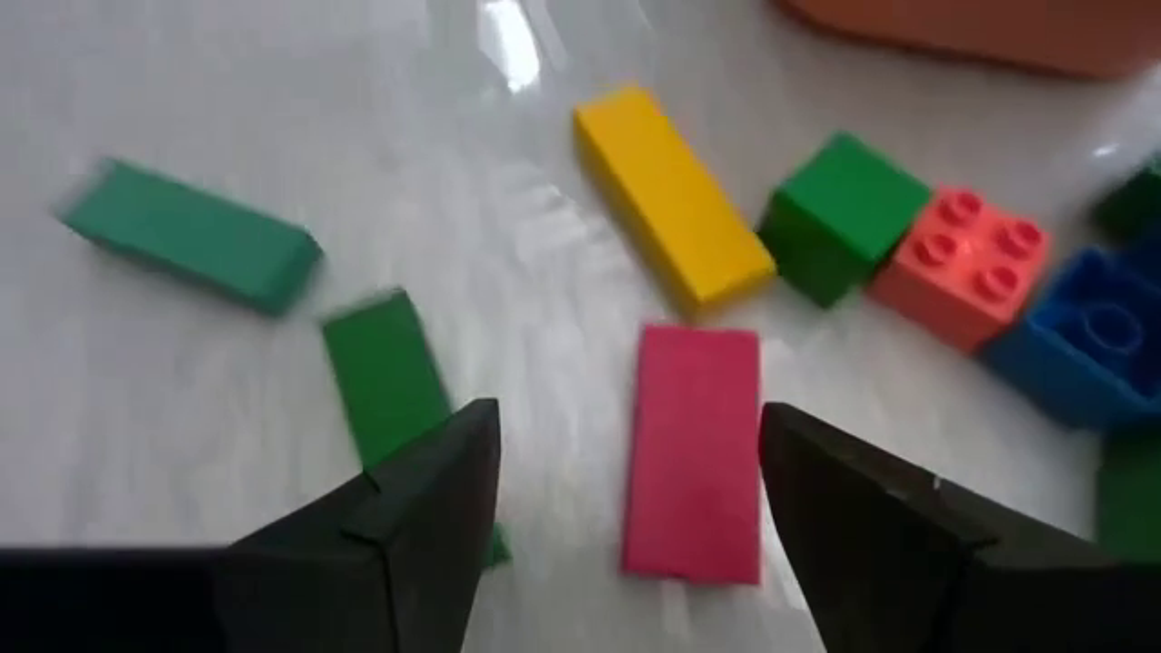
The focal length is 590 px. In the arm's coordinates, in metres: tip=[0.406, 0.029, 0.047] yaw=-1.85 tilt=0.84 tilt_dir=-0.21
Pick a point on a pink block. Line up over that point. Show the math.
Pink block: at (693, 450)
Spot straight below the gripper: (633, 470)
Offset right in the picture ≈ 0.014 m
Offset up in the picture ≈ 0.004 m
Picture right, in the arm's axes = (cos(yaw), sin(yaw)) = (cos(-1.85), sin(-1.85)) = (-0.276, -0.961)
Picture up, in the arm's axes = (-sin(yaw), cos(yaw)) = (0.961, -0.276)
Move = offset right * picture right + offset up * picture up = 0.014 * (-0.276, -0.961) + 0.004 * (0.961, -0.276) = (0.000, -0.015) m
Target = tip + move = (0.406, 0.029) + (0.000, -0.015) = (0.406, 0.014) m
Length of the move = sqrt(0.000^2 + (-0.015)^2) = 0.015 m
Already lined up (within 0.02 m)? 0.015 < 0.02, so yes
